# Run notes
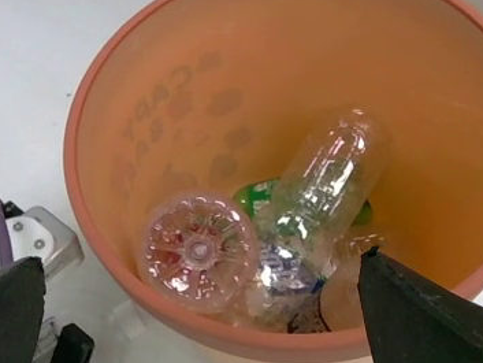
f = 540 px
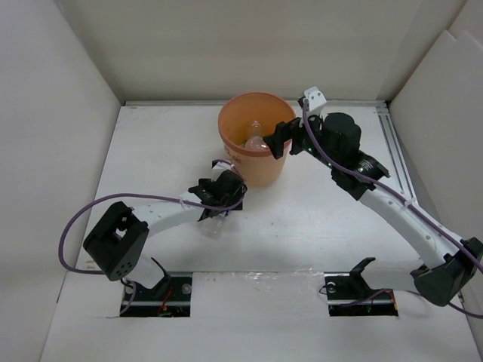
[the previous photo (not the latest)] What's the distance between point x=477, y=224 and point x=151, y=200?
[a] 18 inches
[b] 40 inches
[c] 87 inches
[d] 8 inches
d
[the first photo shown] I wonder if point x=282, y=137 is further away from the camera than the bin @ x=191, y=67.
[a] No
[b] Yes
b
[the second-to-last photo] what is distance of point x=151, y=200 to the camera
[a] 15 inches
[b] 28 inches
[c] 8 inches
a
